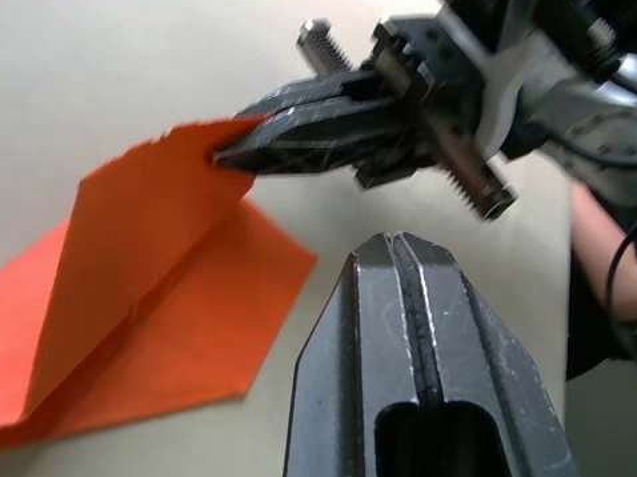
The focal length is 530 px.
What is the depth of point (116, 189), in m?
0.13
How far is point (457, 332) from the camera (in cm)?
6.7
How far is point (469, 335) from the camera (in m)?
0.07
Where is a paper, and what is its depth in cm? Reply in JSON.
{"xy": [145, 309], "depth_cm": 15.2}
